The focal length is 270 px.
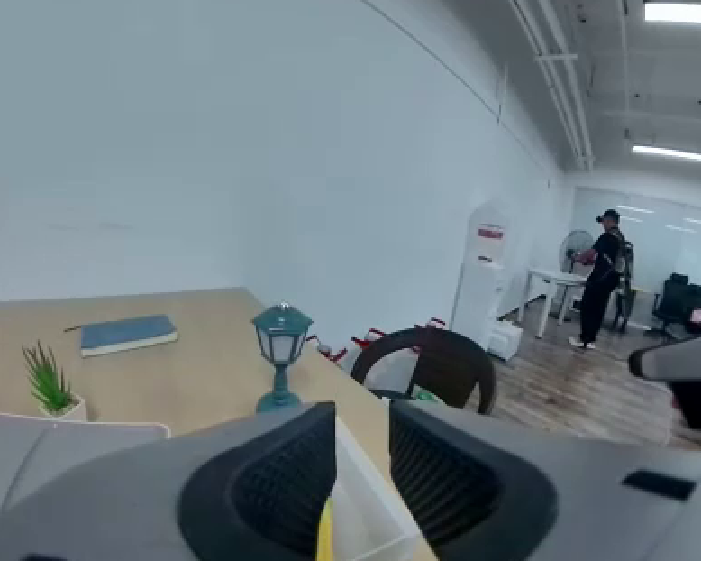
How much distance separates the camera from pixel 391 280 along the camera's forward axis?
61.17 inches

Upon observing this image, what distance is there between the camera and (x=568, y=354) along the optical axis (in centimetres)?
242.6

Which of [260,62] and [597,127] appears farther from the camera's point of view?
[597,127]

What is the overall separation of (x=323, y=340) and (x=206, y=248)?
0.709m

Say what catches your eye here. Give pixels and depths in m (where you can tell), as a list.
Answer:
- white box (363, 513): 0.241 m
- yellow handle (325, 534)

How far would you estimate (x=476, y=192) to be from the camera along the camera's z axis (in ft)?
6.530

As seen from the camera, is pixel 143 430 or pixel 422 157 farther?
pixel 422 157

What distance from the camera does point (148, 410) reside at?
350 mm

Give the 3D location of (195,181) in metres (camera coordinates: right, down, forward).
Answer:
(-0.508, -0.319, 0.787)

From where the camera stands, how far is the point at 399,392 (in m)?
1.180

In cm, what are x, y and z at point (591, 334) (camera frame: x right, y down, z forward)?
(291.8, 69.6, 261.4)

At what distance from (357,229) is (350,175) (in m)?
0.260

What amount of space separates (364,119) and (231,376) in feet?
3.886

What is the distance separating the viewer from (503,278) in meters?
2.038

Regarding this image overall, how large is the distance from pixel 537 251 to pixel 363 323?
11.651 ft

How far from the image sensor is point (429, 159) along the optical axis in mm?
1521

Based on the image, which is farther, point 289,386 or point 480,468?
point 289,386

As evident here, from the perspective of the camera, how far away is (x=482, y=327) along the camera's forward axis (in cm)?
205.8
